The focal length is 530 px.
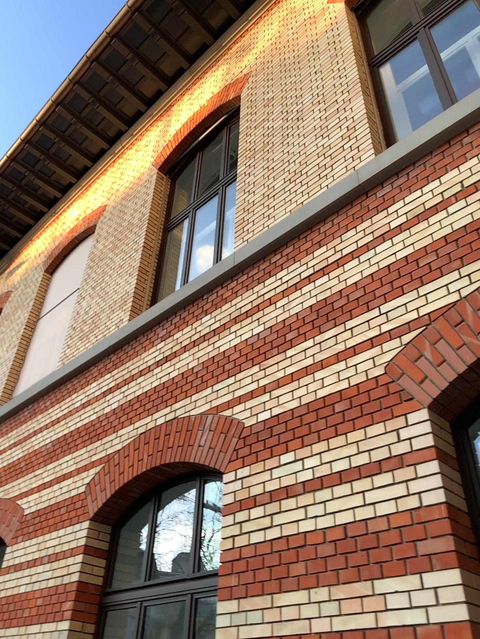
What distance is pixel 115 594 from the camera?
14.4ft

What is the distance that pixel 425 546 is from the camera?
249 cm

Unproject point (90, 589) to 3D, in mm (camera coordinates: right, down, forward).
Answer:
(-1251, 2321, 4453)

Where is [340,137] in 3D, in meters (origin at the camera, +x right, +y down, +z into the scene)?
(0.88, -1.53, 4.61)

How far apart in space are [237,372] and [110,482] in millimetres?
1622

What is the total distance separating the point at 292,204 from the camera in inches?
182

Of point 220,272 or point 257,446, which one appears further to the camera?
point 220,272

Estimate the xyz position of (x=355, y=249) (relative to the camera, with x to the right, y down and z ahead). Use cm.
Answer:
(82, -45, 377)

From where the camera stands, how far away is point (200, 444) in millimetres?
3996

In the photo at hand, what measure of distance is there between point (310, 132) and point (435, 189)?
179 centimetres

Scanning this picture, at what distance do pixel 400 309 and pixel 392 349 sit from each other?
27 cm

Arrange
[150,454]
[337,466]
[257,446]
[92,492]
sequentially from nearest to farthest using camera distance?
[337,466] < [257,446] < [150,454] < [92,492]

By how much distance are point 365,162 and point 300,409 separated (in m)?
1.96

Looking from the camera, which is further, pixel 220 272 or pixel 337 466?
pixel 220 272

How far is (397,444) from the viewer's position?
2.82 metres

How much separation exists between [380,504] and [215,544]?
3.96 ft

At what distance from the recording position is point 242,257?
468cm

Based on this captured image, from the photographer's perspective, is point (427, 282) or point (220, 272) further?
point (220, 272)

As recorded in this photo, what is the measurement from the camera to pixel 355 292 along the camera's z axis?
11.7 ft

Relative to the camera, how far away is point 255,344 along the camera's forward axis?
4.07 metres

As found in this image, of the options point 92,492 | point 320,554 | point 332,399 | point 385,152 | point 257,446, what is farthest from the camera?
point 92,492

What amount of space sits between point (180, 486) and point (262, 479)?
120cm

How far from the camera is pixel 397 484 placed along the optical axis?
272cm
